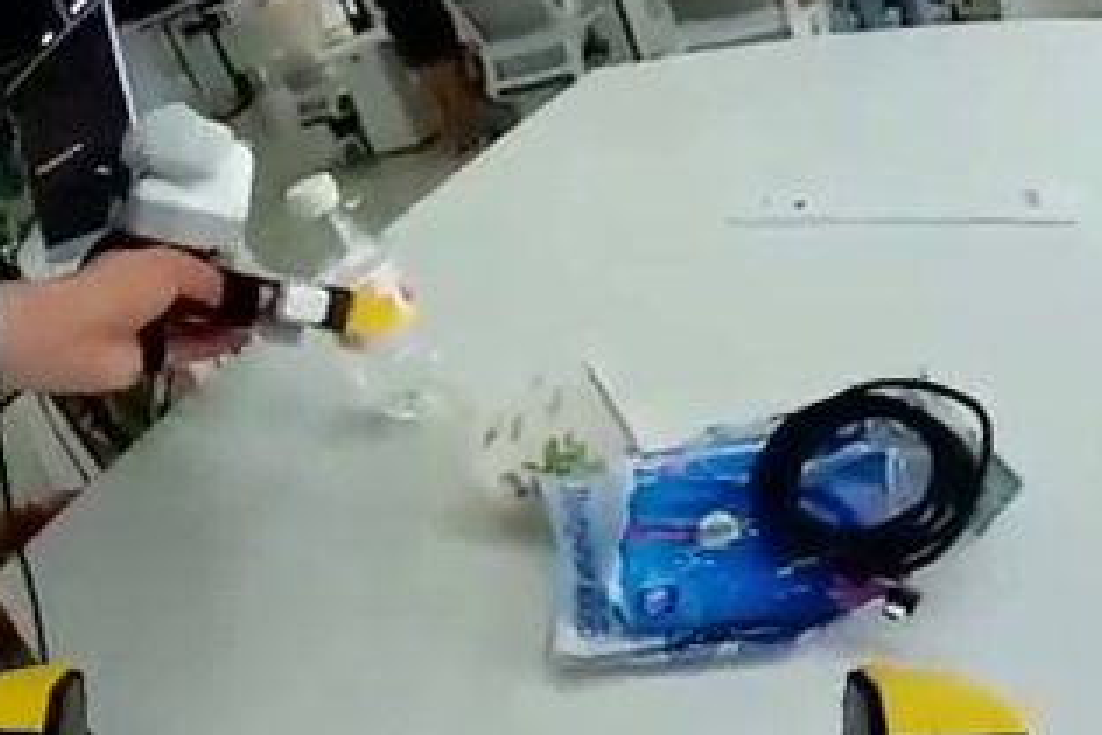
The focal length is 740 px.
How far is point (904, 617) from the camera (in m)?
0.24
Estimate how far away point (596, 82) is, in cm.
114.9
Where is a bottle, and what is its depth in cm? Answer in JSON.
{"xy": [397, 372], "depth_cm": 49.1}
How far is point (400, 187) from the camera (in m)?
3.84
